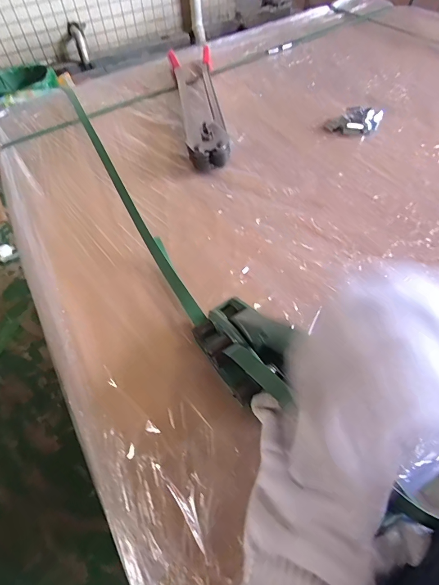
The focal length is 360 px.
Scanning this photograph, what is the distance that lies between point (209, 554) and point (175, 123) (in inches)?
28.40

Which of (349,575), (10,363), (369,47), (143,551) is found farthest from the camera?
(10,363)

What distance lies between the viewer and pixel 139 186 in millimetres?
621

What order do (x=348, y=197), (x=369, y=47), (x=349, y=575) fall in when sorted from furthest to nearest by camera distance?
1. (x=369, y=47)
2. (x=348, y=197)
3. (x=349, y=575)

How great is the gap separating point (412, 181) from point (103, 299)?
1.682 feet

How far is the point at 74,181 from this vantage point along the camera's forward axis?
0.64 meters

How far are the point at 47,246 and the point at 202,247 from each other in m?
0.23

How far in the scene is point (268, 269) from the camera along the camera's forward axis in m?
0.49

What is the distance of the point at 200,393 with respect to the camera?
1.259ft

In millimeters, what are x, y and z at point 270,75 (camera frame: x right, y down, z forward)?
(126, -532, 870)

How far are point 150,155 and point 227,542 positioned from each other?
62.3 centimetres

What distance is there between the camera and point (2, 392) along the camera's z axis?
57.43 inches

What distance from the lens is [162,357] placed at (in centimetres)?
41.3

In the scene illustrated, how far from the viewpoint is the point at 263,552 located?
26.3 cm

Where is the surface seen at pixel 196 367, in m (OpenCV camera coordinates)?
(-0.026, 0.085, 0.403)

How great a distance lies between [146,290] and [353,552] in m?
0.35

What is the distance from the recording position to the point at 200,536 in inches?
11.83

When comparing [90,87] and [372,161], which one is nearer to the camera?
[372,161]

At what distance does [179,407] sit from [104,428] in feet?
0.26

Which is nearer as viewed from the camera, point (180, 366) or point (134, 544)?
point (134, 544)

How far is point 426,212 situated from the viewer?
0.52 meters

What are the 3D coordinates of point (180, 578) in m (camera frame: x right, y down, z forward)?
(-0.031, 0.230, 0.286)

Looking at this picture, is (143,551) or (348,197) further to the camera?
(348,197)
